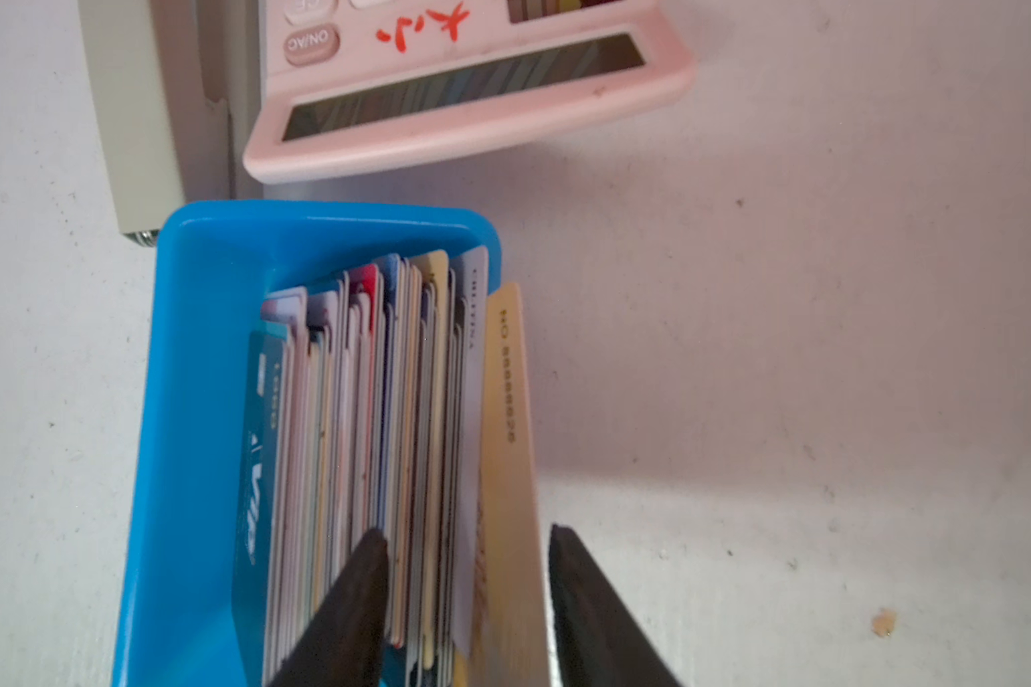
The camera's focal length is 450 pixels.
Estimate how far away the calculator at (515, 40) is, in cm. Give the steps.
Physical span ≈ 12.4 cm
Edge pixels: (261, 40), (681, 40)
Span in the image = 681 - 261 = 420 px
Depth = focal length * physical span / span in the image = 450 * 12.4 / 420 = 13.3 cm
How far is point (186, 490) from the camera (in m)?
0.121
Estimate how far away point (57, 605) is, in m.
0.164
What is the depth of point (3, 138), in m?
0.185
